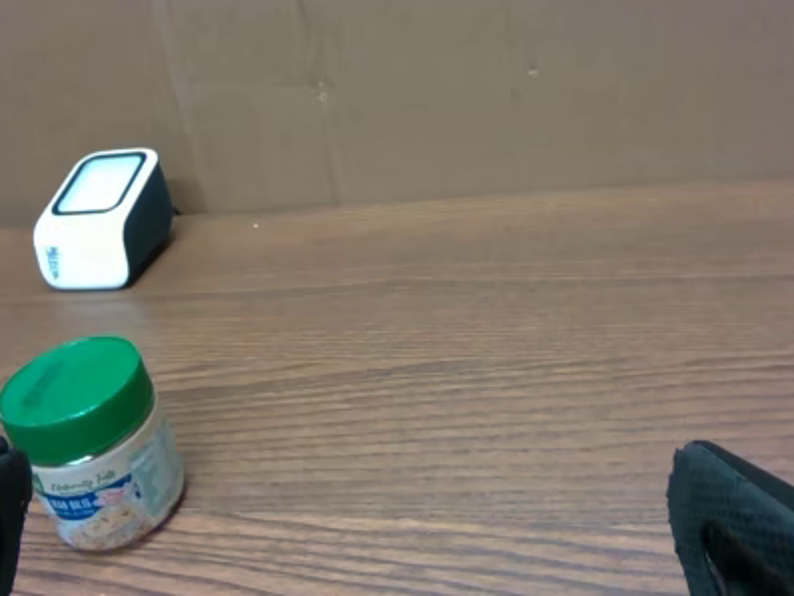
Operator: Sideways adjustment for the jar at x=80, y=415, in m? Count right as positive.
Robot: -0.122
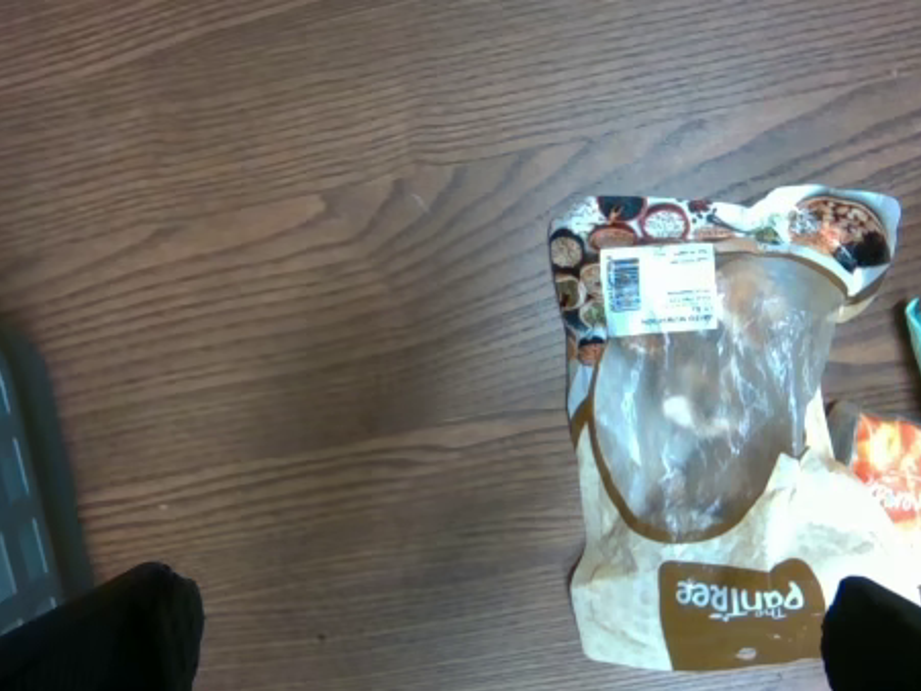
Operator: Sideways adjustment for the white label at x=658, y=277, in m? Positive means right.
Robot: 0.067
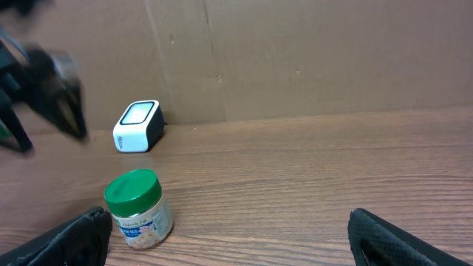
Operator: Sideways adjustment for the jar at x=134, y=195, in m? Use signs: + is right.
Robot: -0.120
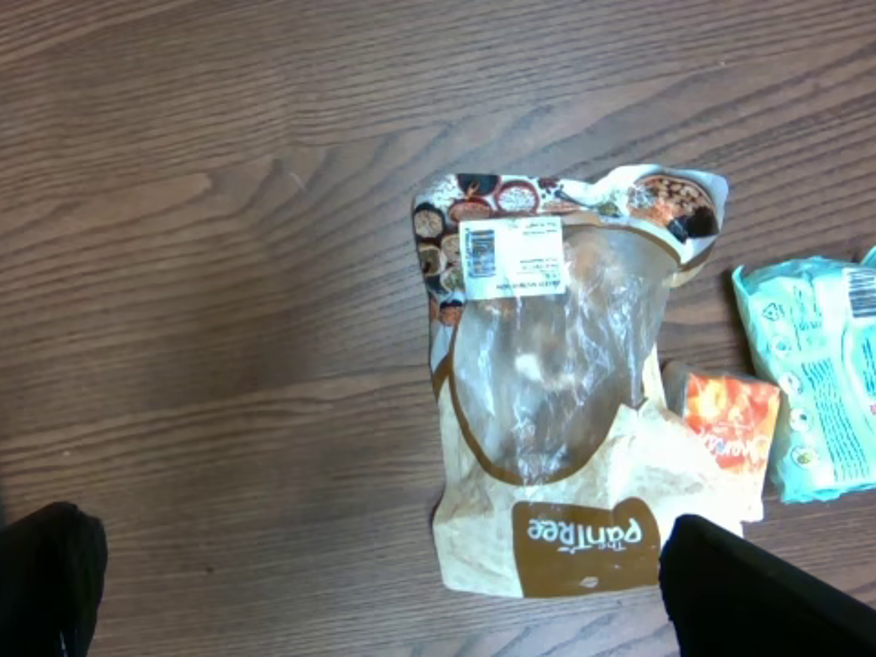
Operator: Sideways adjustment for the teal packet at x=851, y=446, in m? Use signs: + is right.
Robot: 0.235
